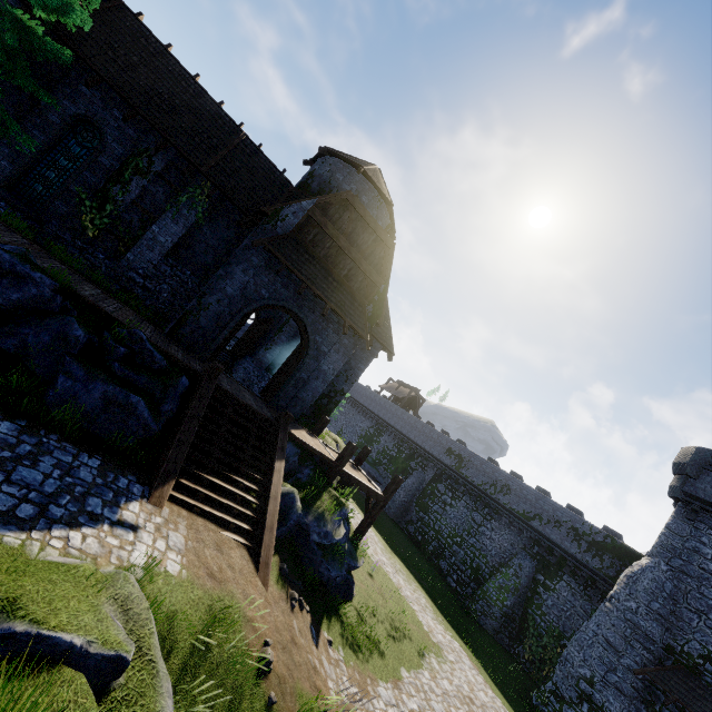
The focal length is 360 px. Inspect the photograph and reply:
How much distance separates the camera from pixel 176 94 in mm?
14570

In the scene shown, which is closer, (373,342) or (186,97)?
(186,97)

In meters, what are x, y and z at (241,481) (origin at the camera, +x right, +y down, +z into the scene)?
(-3.14, 3.44, 9.80)

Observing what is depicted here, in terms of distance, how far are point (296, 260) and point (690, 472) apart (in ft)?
80.4

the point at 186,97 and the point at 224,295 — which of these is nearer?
the point at 224,295

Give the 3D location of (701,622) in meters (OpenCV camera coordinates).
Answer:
(16.71, 12.89, 17.22)

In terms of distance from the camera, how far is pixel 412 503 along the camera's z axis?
36969mm

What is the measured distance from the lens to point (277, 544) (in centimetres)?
1016

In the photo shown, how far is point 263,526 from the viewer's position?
9.34 metres

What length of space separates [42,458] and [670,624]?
88.2 ft

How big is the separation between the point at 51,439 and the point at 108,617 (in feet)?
14.4

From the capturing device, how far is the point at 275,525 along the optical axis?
9562 mm

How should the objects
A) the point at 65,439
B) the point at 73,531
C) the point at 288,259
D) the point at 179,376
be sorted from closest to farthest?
the point at 73,531
the point at 65,439
the point at 179,376
the point at 288,259

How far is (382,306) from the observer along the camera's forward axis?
53.6 ft

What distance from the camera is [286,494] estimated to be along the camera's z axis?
35.7ft

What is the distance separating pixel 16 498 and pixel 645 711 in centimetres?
2634

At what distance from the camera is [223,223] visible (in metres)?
15.6

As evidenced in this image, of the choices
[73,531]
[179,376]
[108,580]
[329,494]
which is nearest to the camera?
[108,580]

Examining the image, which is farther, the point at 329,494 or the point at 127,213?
the point at 127,213

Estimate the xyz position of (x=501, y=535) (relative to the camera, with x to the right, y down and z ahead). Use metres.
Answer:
(11.83, 14.64, 29.02)

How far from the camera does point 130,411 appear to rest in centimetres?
848

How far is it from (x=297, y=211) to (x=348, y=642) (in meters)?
15.3

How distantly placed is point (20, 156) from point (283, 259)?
383 inches
